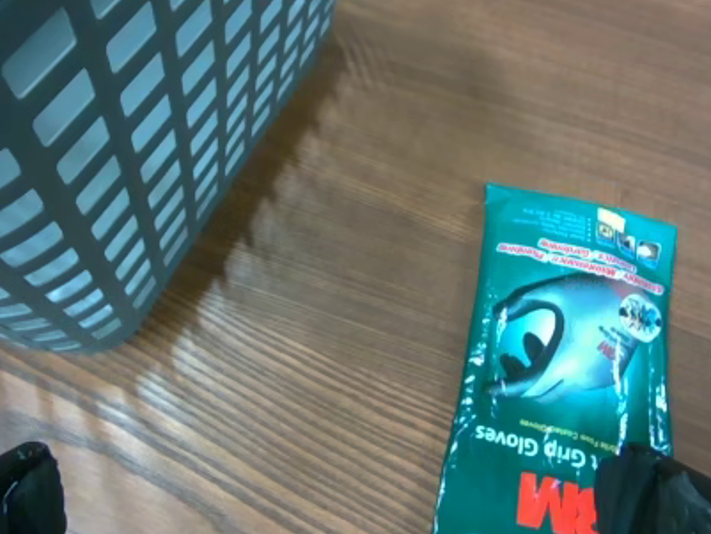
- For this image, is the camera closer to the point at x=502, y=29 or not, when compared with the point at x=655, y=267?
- no
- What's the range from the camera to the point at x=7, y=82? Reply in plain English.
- Looks like 14.9 centimeters.
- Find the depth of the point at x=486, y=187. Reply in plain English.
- The camera is 43.5 centimeters from the point at x=486, y=187.
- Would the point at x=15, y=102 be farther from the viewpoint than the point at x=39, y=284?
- no
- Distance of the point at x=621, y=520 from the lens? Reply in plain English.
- Looks like 9.4 centimeters.
